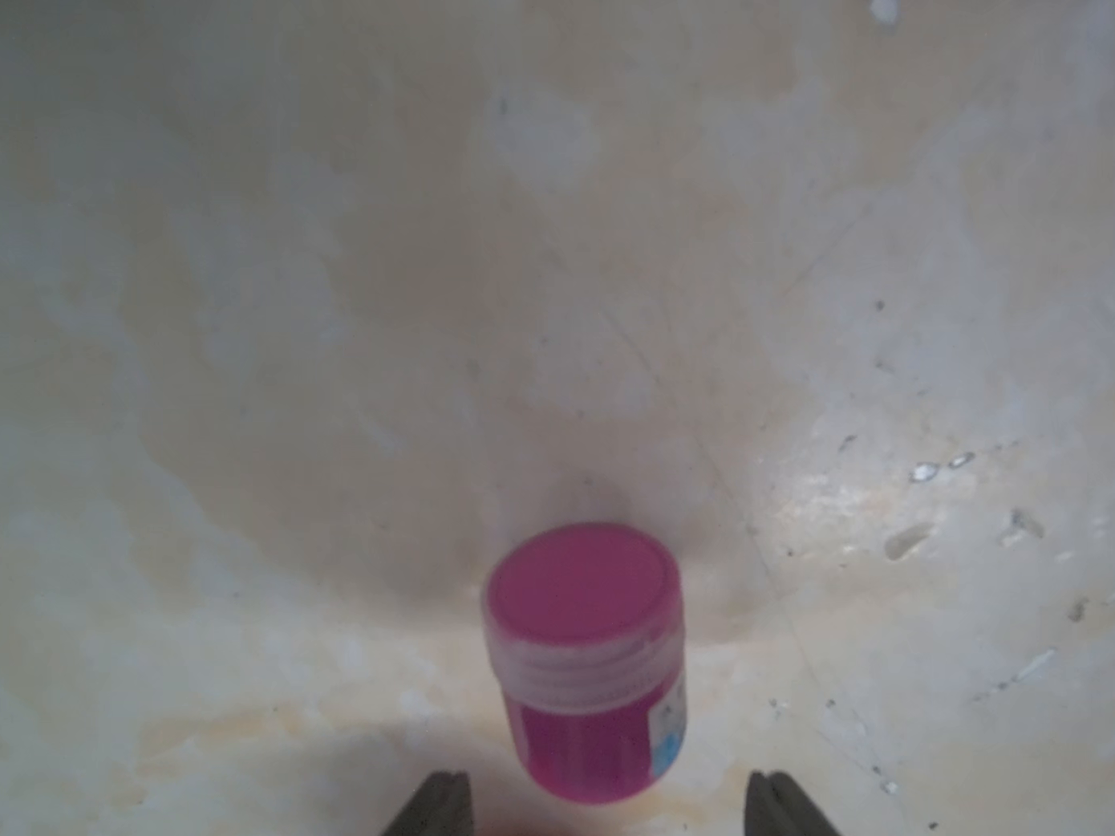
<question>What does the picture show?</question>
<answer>A small pink jar with a lid stands on a worn, blotchy pale surface, with two dark gripper tips at the bottom edge.</answer>
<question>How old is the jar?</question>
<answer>I can't tell the jar's age from the photo.</answer>
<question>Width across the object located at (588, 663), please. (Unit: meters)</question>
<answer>0.030</answer>
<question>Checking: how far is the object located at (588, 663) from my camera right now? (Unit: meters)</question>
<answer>0.079</answer>
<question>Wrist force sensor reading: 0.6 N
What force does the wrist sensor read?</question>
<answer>The wrist force sensor reads 0.6 N.</answer>
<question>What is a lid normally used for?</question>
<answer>Closing a container</answer>
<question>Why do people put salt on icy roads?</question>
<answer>Salt lowers the freezing point of water, which helps melt the ice.</answer>
